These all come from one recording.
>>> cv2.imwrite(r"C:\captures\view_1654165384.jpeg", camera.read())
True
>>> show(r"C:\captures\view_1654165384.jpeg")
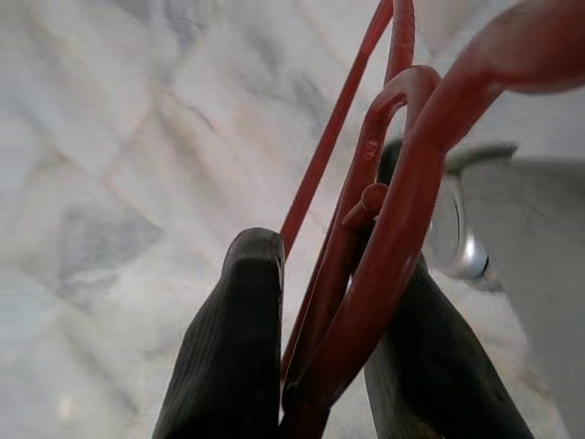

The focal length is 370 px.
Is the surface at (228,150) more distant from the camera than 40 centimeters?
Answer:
yes
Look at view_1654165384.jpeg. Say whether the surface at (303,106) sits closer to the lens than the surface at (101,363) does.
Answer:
yes
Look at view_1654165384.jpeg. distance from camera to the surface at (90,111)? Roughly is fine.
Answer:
about 65 centimeters
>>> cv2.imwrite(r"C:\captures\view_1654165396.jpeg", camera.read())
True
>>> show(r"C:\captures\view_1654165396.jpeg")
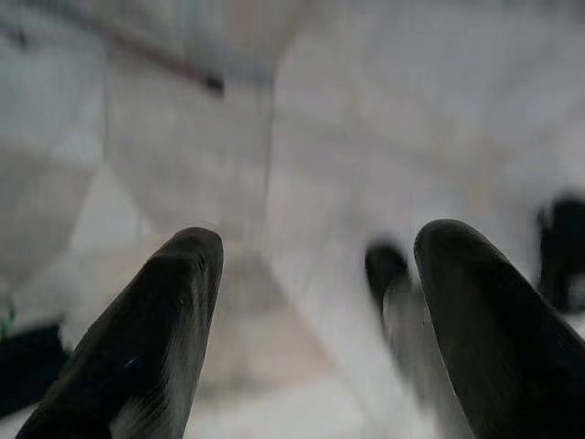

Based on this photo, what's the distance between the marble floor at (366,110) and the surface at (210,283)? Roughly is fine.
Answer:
about 58 centimeters
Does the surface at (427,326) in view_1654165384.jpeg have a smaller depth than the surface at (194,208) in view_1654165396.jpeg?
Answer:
yes
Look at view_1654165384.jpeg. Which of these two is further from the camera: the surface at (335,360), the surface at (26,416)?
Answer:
the surface at (26,416)
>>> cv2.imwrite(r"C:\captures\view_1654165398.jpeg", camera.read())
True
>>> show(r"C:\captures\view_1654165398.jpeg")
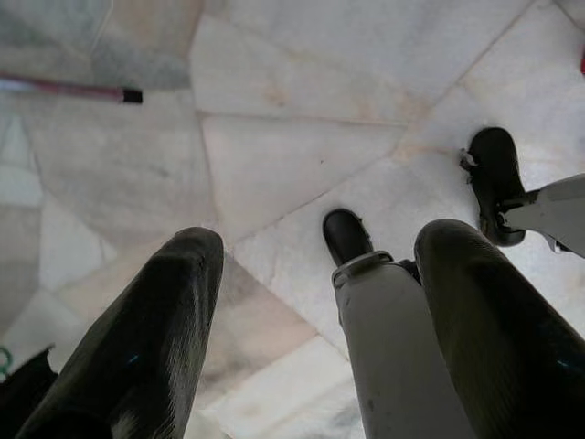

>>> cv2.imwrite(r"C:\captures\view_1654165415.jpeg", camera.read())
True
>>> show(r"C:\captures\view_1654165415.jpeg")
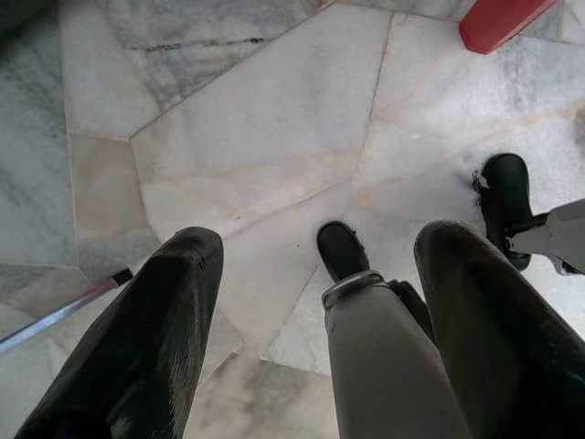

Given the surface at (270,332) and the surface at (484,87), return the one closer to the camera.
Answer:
the surface at (484,87)
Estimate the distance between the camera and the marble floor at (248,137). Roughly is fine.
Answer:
about 64 centimeters
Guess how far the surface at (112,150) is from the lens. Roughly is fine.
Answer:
about 66 centimeters
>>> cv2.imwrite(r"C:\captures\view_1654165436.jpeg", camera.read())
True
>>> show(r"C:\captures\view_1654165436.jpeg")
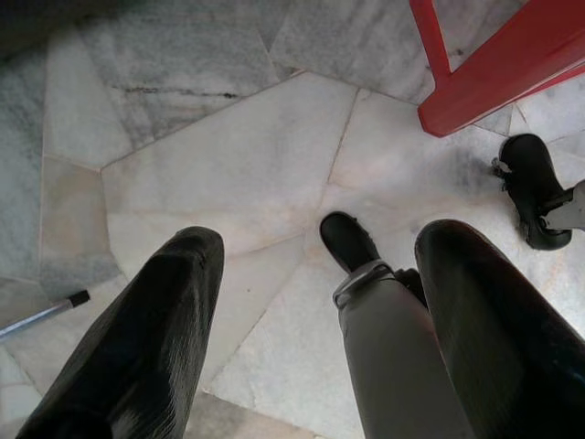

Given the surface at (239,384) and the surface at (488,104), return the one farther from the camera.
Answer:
the surface at (239,384)
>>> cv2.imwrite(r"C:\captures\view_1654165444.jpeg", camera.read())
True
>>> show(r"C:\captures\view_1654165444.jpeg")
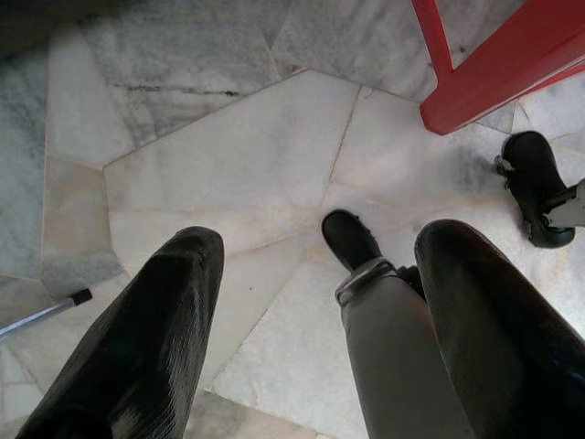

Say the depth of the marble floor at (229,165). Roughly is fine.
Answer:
about 66 centimeters
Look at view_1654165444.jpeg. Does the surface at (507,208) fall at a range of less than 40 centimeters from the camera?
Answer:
no
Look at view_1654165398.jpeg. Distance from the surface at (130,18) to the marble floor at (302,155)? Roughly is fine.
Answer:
about 36 centimeters
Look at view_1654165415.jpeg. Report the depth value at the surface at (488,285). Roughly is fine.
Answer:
about 7 centimeters
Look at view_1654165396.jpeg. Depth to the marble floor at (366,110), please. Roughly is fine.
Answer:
about 61 centimeters
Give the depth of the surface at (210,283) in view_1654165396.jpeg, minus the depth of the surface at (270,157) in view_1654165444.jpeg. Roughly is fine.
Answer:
-57 centimeters
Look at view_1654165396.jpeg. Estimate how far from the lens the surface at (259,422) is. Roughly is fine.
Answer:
about 67 centimeters
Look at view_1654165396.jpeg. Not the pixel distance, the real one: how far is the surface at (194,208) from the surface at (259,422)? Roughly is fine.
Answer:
about 40 centimeters
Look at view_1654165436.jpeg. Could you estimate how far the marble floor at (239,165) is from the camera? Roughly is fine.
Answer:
about 66 centimeters
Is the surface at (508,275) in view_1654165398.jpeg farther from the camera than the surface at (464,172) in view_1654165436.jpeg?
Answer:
no
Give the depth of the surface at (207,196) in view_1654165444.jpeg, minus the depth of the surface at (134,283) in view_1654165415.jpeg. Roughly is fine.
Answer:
61 centimeters
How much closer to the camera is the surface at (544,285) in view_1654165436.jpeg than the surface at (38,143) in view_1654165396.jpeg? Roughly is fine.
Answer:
18 centimeters
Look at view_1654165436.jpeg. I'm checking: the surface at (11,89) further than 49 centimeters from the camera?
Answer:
yes
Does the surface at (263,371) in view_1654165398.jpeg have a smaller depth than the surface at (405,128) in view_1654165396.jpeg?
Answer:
no
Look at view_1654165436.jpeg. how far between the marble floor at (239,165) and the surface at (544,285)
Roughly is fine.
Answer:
about 57 centimeters
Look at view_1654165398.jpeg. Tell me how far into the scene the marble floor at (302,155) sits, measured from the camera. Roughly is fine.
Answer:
about 63 centimeters
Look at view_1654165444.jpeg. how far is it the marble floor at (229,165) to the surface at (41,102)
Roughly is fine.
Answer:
about 37 centimeters
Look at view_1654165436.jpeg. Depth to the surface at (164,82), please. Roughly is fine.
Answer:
about 65 centimeters
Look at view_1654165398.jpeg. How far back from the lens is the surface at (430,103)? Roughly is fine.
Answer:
about 60 centimeters
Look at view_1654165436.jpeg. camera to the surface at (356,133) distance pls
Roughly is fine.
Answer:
about 63 centimeters
